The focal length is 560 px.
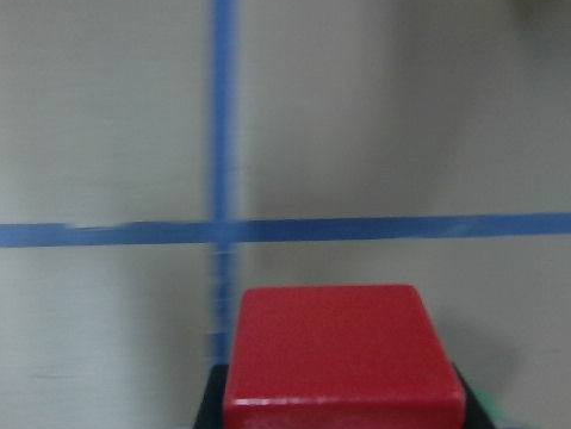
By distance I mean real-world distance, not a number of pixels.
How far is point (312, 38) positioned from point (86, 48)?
9.0cm

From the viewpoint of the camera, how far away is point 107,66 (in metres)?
0.223

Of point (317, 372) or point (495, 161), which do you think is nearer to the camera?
point (317, 372)

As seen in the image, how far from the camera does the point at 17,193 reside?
23.8cm

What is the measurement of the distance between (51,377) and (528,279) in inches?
9.00

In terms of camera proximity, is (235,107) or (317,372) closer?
(317,372)

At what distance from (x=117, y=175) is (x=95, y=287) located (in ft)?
0.176

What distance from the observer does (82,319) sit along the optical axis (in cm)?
25.8

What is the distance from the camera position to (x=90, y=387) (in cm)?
26.9

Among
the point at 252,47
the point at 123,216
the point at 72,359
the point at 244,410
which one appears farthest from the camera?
the point at 72,359

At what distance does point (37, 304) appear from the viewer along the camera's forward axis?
0.255 metres

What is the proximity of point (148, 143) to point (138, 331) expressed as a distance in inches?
3.50

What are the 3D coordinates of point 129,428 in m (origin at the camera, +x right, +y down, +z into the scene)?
(-0.076, 0.104, 0.278)

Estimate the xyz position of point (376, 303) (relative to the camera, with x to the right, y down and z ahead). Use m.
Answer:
(0.025, 0.025, 0.158)

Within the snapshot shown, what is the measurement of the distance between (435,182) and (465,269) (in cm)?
4.5

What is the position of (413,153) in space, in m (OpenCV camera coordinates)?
(0.055, -0.027, 0.240)

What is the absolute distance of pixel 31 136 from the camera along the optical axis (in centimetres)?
23.1

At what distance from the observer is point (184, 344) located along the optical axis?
265 mm

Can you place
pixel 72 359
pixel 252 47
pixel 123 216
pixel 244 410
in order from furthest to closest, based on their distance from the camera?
pixel 72 359, pixel 123 216, pixel 252 47, pixel 244 410

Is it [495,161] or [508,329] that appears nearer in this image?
[495,161]

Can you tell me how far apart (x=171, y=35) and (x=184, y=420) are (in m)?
0.182

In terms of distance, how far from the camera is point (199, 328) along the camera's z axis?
10.33 inches

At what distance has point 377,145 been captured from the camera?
23.8cm
